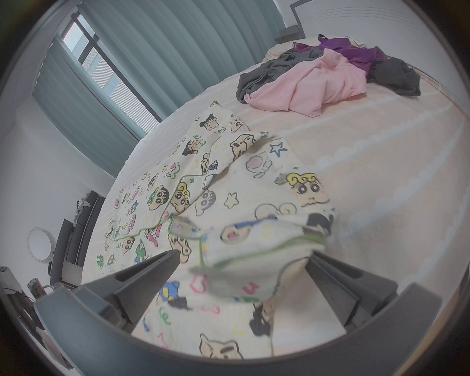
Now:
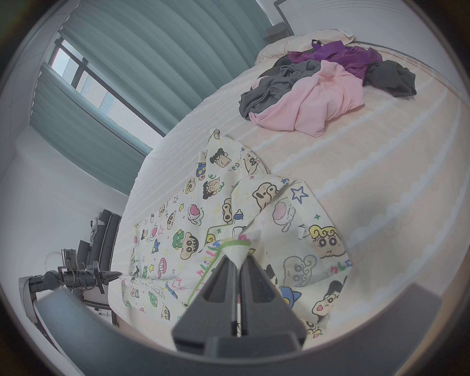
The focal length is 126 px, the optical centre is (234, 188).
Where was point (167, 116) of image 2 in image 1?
[168, 103]
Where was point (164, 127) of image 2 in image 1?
[163, 114]
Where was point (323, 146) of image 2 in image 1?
[319, 124]
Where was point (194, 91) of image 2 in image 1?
[197, 81]
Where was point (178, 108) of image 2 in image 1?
[180, 95]
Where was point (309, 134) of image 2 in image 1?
[305, 113]
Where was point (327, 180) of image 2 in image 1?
[321, 156]
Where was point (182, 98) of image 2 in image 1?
[185, 86]
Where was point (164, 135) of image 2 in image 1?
[161, 121]
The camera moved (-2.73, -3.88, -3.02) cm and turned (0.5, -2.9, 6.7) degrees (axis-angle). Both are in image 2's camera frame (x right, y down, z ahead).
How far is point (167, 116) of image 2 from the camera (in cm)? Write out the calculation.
Same point in image 1: (168, 103)
Lens distortion: too large to triangulate
Depth by eye ≈ 130.0 cm
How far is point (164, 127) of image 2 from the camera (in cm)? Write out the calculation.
Same point in image 1: (163, 114)
Lens distortion: too large to triangulate
Depth by eye ≈ 140.2 cm
